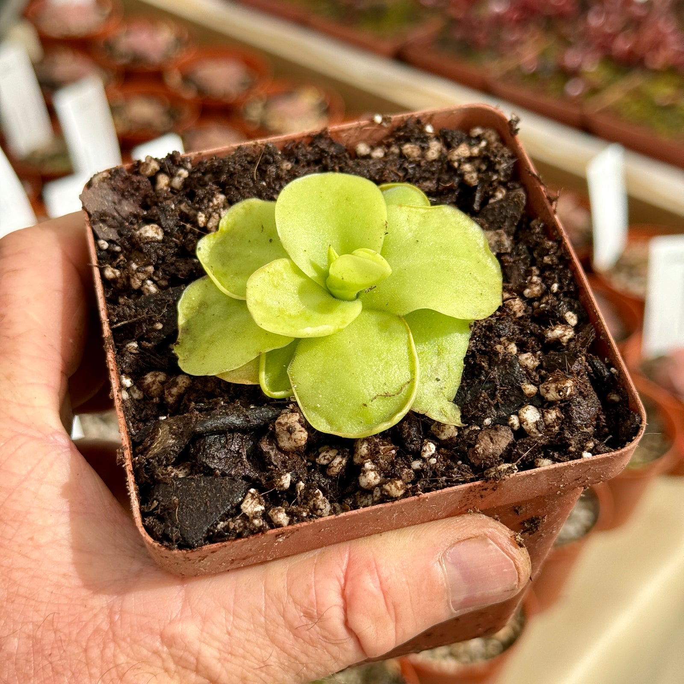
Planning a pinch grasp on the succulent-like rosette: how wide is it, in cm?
6.0 cm
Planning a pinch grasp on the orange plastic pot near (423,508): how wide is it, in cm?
9.2 cm
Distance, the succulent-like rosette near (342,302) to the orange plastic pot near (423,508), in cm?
4.1 cm
